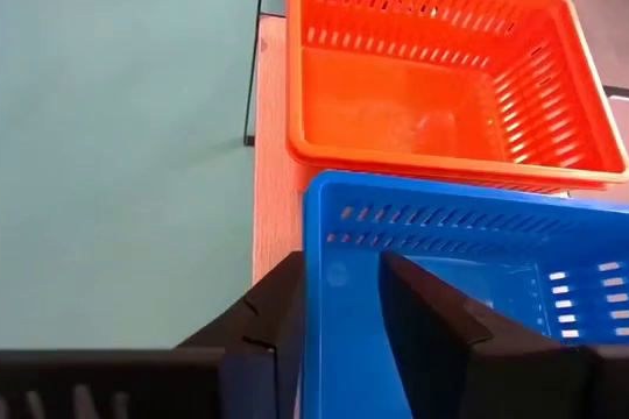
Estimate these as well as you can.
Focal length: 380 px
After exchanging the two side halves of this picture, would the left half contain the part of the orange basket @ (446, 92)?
Yes.
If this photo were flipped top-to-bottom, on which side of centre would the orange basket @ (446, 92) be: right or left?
Right.
